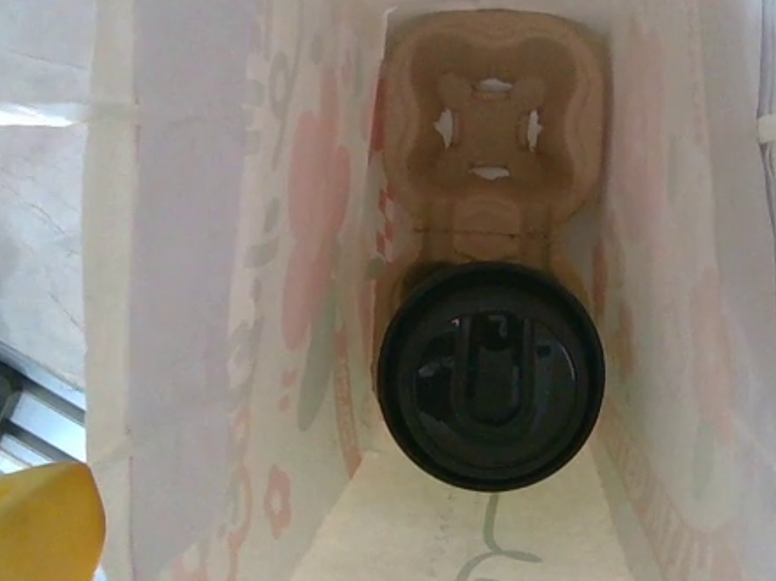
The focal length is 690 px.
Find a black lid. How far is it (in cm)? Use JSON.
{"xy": [491, 375], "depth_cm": 25.1}
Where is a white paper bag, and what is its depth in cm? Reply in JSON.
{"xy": [300, 550], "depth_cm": 22.5}
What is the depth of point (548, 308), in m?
0.26
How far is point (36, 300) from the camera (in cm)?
41.1
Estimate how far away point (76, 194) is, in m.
0.41
